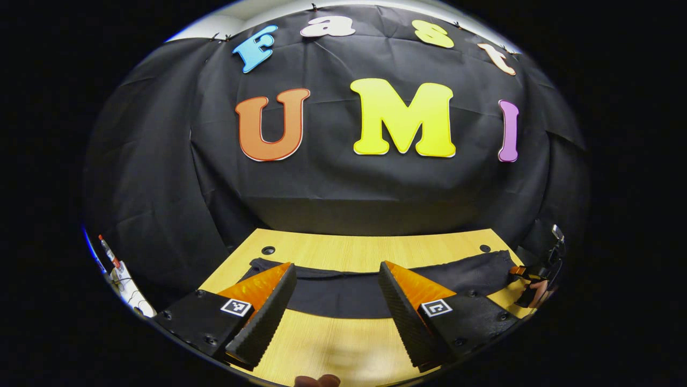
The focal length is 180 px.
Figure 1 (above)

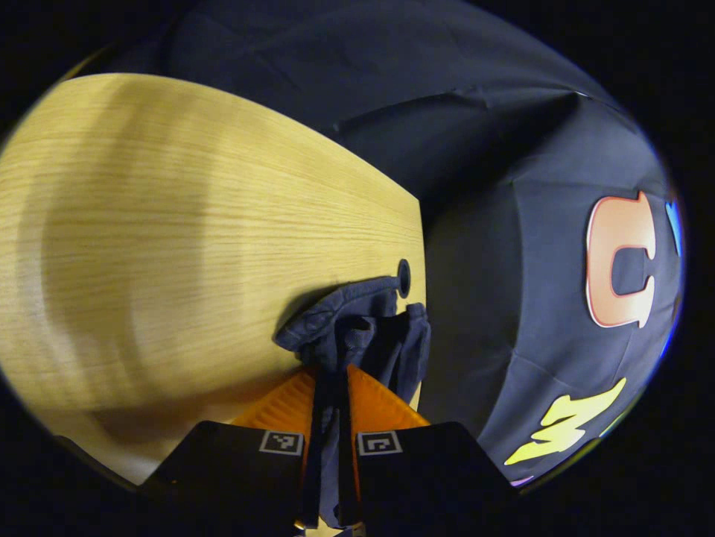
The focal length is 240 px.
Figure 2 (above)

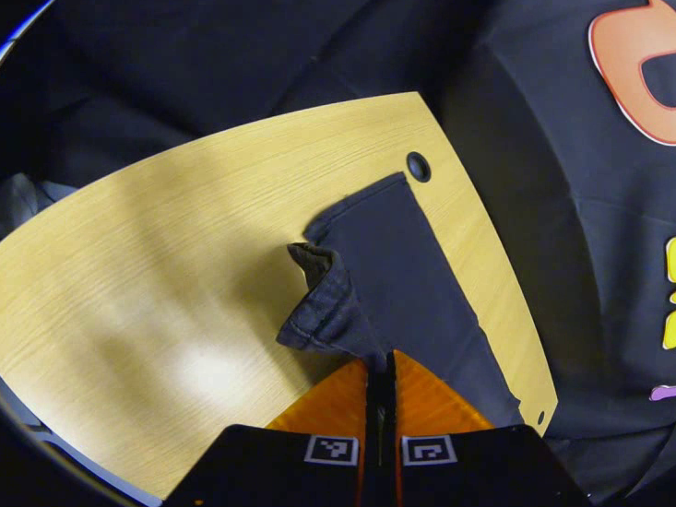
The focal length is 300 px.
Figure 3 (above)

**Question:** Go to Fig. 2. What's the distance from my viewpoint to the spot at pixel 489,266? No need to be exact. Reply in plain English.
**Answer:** About 36cm.

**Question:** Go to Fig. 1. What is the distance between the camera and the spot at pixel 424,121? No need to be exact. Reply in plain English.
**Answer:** About 45cm from the camera.

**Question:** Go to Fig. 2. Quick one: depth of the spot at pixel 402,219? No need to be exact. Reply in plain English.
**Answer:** Depth: 32cm.

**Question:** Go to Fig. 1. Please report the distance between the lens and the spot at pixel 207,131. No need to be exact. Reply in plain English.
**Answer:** The spot at pixel 207,131 sits about 53cm away.

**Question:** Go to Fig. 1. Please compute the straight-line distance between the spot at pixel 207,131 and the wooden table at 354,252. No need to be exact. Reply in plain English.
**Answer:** My estimate is 84cm.

